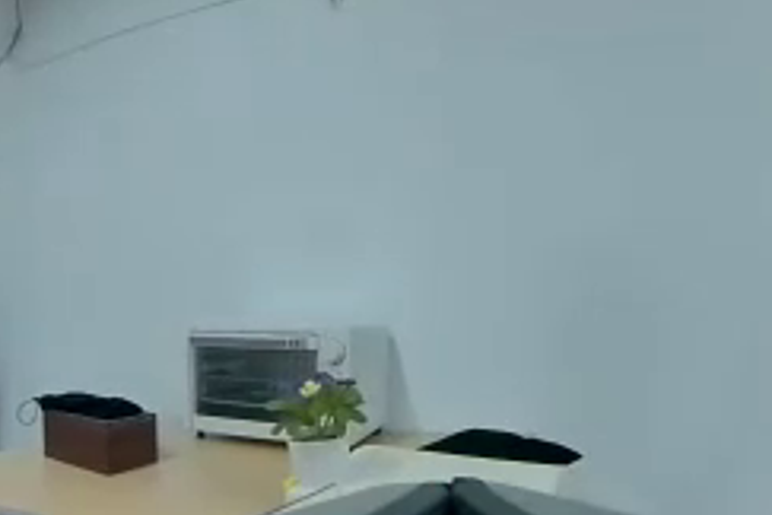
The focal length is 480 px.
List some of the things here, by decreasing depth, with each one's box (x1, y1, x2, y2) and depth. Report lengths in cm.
1. white toaster oven: [191, 327, 391, 445], 99.3 cm
2. black office chair: [423, 429, 581, 467], 85.9 cm
3. brown tissue box: [41, 410, 159, 474], 68.9 cm
4. potted green plant: [273, 372, 365, 490], 57.7 cm

